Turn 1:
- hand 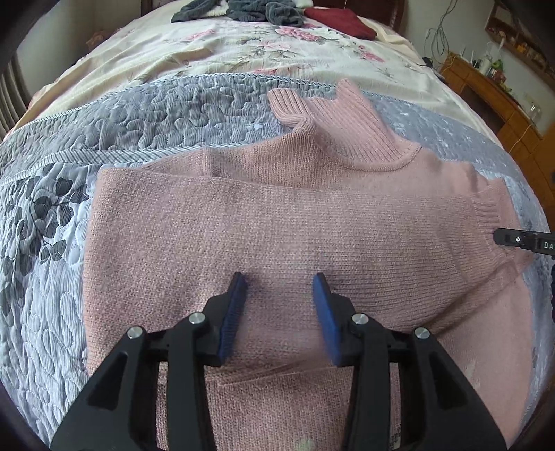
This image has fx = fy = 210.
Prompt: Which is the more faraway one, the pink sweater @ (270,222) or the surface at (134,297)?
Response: the pink sweater @ (270,222)

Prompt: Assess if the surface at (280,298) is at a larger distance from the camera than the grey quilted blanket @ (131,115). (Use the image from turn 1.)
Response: no

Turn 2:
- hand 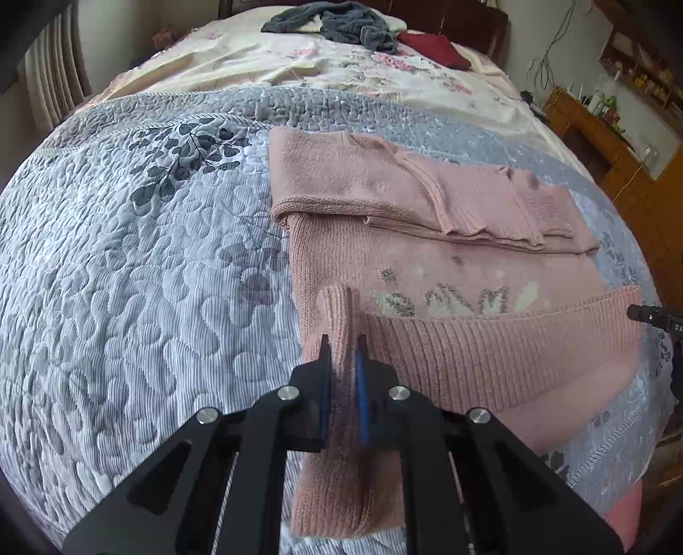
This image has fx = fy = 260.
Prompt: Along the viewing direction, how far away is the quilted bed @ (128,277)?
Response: 155 millimeters

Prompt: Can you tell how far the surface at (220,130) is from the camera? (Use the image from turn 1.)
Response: 207 millimeters

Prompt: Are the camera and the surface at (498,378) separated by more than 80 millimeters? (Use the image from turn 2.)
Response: yes

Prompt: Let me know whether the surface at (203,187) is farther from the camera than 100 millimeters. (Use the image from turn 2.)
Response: yes

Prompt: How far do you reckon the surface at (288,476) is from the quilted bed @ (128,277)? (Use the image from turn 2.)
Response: 183 millimeters

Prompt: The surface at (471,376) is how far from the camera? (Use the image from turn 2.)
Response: 130 millimeters

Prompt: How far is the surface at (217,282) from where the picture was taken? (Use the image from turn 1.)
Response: 120 millimeters

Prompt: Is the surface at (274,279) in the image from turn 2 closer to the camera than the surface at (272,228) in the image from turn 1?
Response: no

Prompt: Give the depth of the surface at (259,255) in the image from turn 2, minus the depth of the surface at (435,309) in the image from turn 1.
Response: 76 millimeters

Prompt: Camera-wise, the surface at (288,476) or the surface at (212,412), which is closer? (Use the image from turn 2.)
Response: the surface at (212,412)

